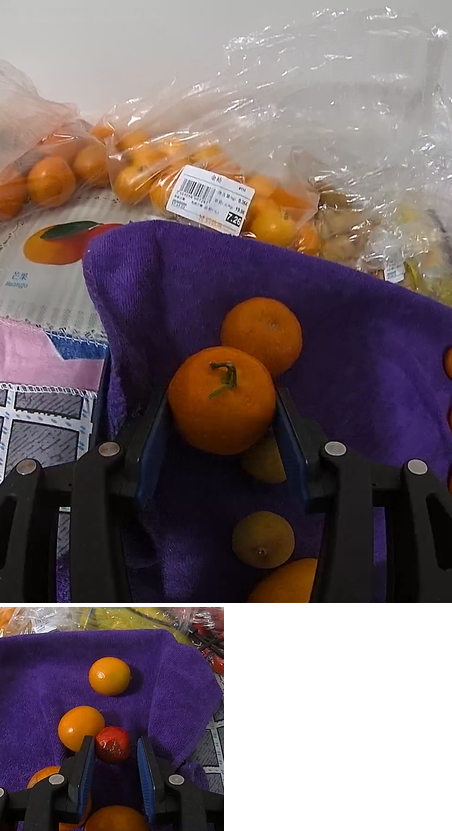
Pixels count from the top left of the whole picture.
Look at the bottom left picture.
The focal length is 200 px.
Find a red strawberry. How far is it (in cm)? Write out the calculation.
Location: (112, 744)
Endpoints: (112, 726), (112, 763)
Apparent size = 763 − 726 = 37 px
True size ≈ 2.3 cm
Distance = focal length × true size / apparent size = 200 × 2.3 / 37 = 12.4 cm
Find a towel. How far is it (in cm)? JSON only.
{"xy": [9, 678], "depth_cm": 19.8}
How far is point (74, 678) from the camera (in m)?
0.19
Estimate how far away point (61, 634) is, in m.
0.19
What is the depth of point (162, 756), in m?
0.11
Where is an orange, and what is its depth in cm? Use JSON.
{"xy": [81, 728], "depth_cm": 12.9}
